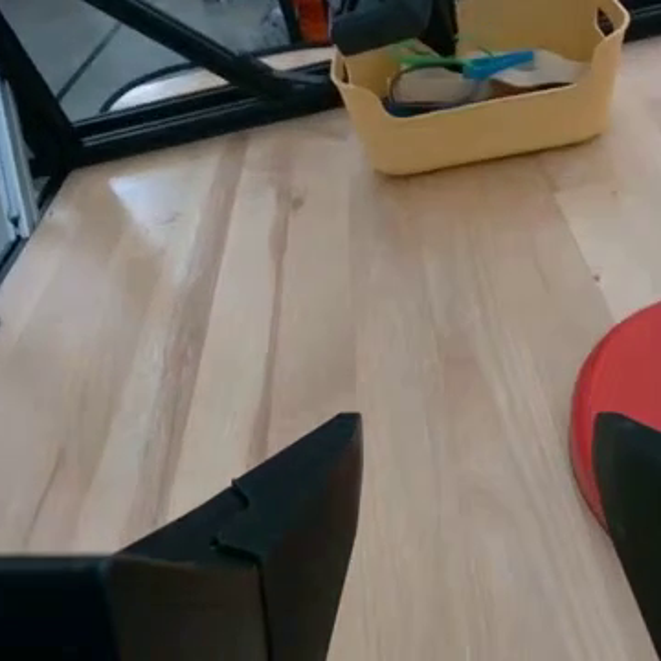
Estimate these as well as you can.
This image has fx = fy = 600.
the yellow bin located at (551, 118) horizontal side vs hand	Right
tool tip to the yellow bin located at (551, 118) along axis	34.2 centimeters
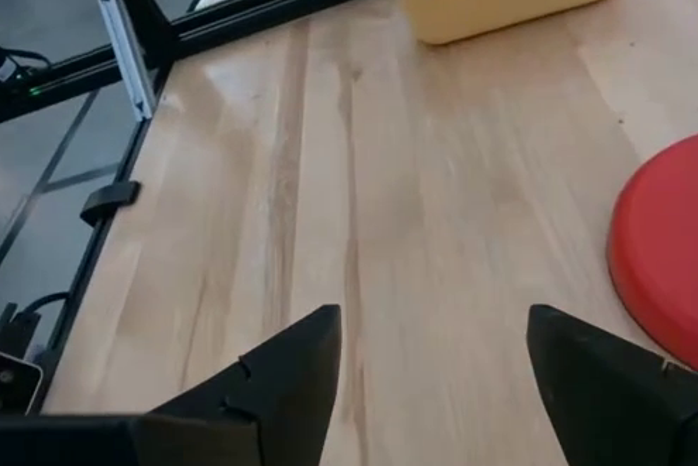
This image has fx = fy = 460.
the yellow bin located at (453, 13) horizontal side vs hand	Right
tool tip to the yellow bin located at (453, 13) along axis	32.8 centimeters
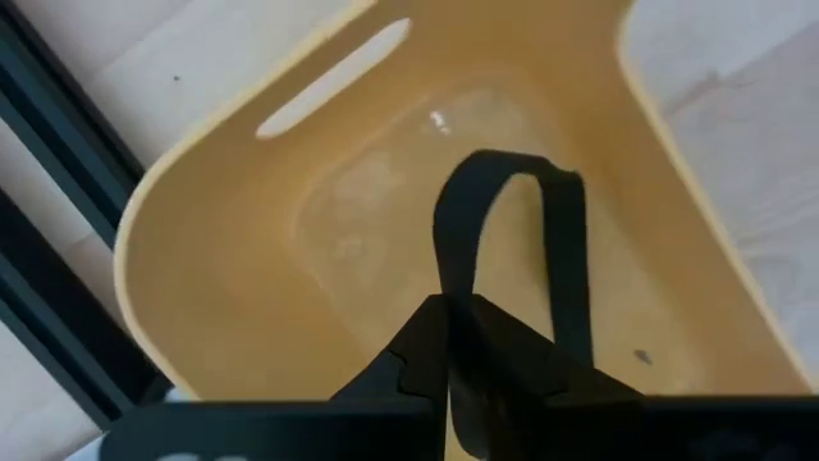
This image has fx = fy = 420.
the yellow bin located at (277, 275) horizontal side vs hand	Left
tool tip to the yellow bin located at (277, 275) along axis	4.8 centimeters
